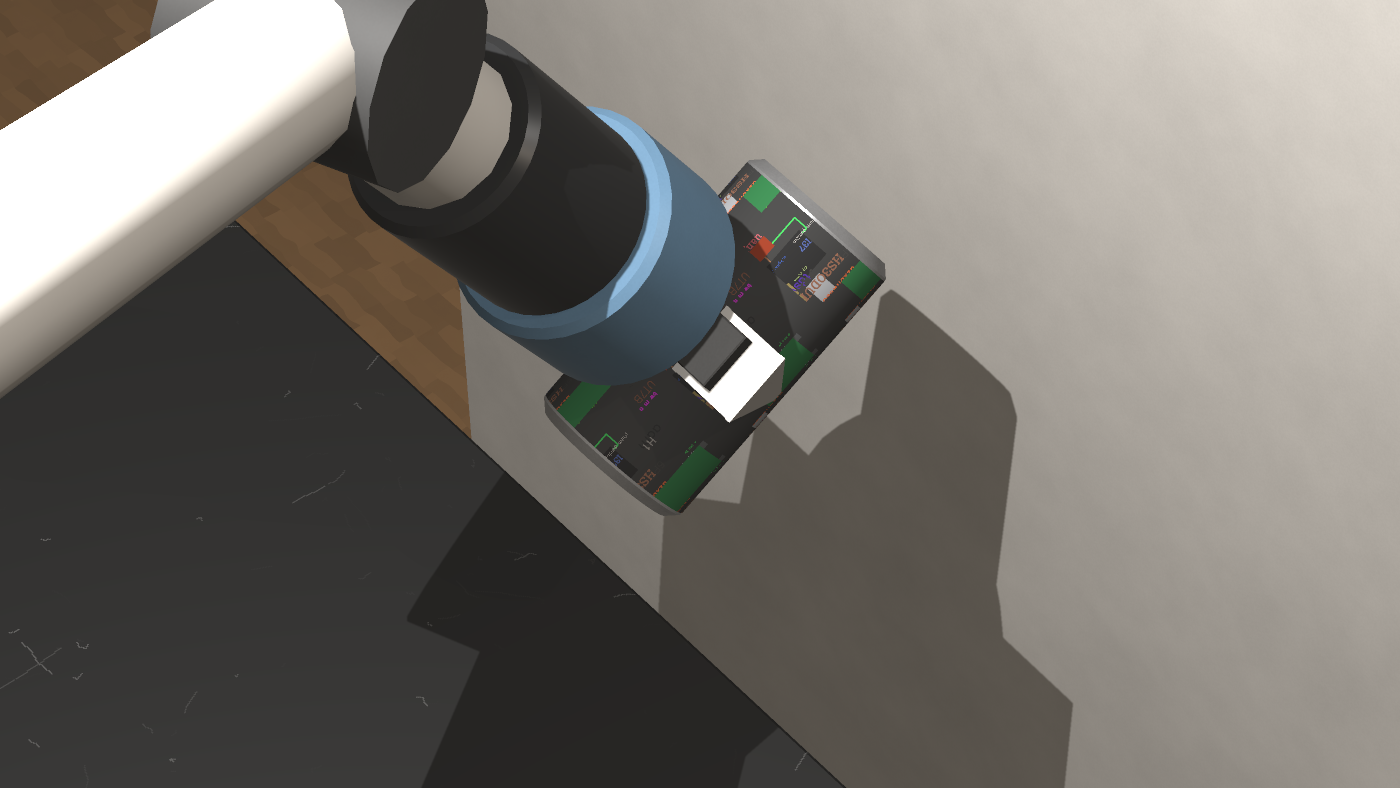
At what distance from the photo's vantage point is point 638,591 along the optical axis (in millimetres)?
1720

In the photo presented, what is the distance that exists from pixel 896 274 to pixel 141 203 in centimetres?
58.0

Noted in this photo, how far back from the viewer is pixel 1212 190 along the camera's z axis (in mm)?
1167

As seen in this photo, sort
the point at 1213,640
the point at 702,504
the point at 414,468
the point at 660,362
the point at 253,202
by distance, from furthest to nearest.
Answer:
the point at 702,504 > the point at 414,468 > the point at 1213,640 > the point at 660,362 > the point at 253,202

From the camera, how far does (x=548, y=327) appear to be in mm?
1107

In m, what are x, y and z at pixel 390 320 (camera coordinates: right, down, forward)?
(-0.233, -0.055, 2.534)

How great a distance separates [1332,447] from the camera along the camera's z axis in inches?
46.66

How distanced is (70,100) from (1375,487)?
52.7cm

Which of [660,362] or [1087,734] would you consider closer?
[660,362]

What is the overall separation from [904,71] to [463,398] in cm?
122.9

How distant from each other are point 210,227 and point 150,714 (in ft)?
1.62

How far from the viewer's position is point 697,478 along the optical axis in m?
1.21

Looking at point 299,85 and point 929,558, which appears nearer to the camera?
point 299,85

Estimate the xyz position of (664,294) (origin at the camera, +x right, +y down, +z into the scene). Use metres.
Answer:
(-0.012, -0.033, 1.112)

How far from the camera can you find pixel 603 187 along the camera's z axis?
42.33 inches

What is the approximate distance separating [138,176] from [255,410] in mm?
612

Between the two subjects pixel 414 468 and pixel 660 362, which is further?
pixel 414 468

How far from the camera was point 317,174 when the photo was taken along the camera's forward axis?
8.670 ft

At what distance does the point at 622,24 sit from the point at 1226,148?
36.9 cm

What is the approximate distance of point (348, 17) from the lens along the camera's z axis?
954mm

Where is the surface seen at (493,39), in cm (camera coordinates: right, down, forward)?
(-6.5, -11.1, 105.5)

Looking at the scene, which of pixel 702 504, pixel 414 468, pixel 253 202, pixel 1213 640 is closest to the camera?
pixel 253 202

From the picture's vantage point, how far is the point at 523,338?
111.4 cm
